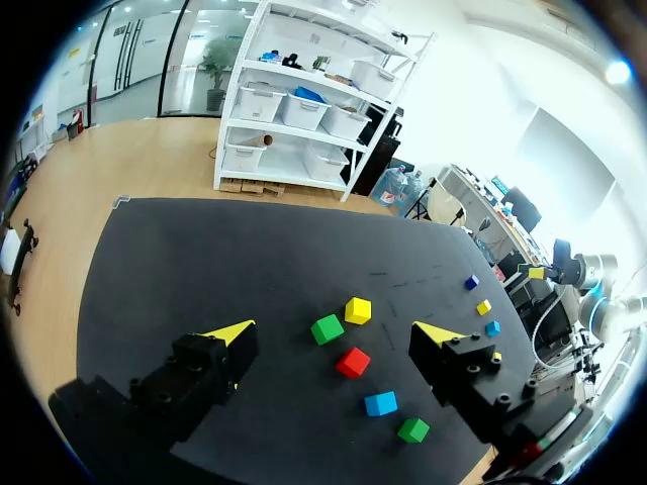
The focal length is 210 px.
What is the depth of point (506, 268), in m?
2.017
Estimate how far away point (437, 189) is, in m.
1.586
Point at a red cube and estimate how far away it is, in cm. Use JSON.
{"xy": [354, 363], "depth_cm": 24.6}
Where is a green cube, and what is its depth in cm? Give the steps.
Position in the image: (327, 328)
Endpoints: (313, 335), (340, 322)
Span in pixels = √((340 − 313)² + (335 − 322)²) = 30 px
Real span ≈ 4.0 cm
Distance = focal length × real span ÷ span in pixels = 210 × 4.0 ÷ 30 = 28.0 cm
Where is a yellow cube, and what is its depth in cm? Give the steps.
Position in the image: (358, 308)
Endpoints: (345, 310), (370, 310)
Span in pixels = 370 − 345 = 25 px
Real span ≈ 3.9 cm
Distance = focal length × real span ÷ span in pixels = 210 × 3.9 ÷ 25 = 32.8 cm
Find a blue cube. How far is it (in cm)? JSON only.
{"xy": [380, 404], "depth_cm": 21.5}
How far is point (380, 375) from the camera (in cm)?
27.2
